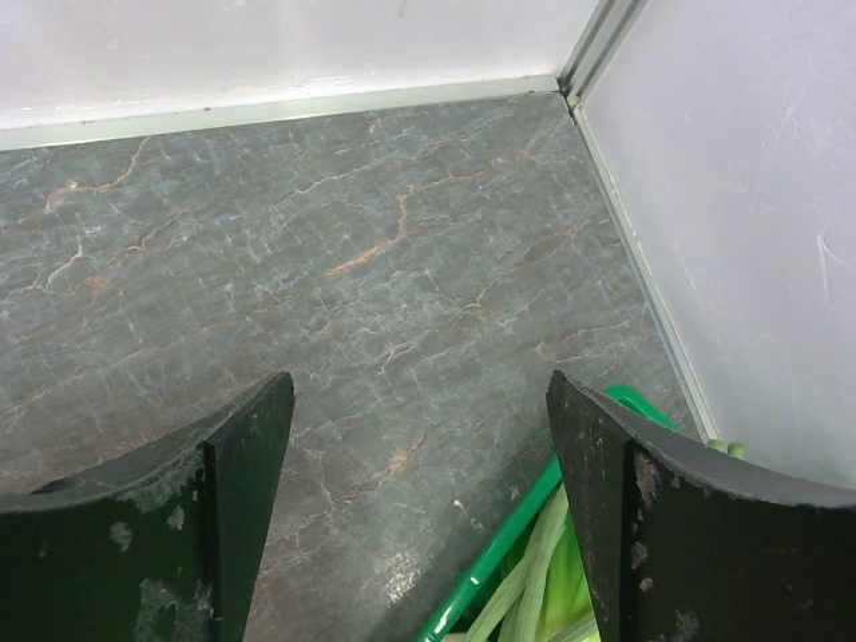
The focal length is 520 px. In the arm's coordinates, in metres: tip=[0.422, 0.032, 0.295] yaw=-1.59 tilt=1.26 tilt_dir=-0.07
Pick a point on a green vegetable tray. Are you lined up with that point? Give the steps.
Green vegetable tray: pixel (479, 581)
Spot straight below the gripper: (367, 474)
Gap right in the picture: about 0.071 m
Gap up in the picture: about -0.072 m
Picture right, in the arm's axes = (cos(yaw), sin(yaw)) = (cos(-1.59), sin(-1.59)) = (-0.019, -1.000)
Picture up, in the arm's axes = (-sin(yaw), cos(yaw)) = (1.000, -0.019)
Move = gap right * picture right + gap up * picture up = 0.071 * (-0.019, -1.000) + (-0.072) * (1.000, -0.019) = (-0.073, -0.070) m
Target = tip + move = (0.422, 0.032) + (-0.073, -0.070) = (0.349, -0.038) m
Length of the move = sqrt((-0.073)^2 + (-0.070)^2) = 0.101 m
Lined up (within 0.02 m)? 0.101 >= 0.02, so no
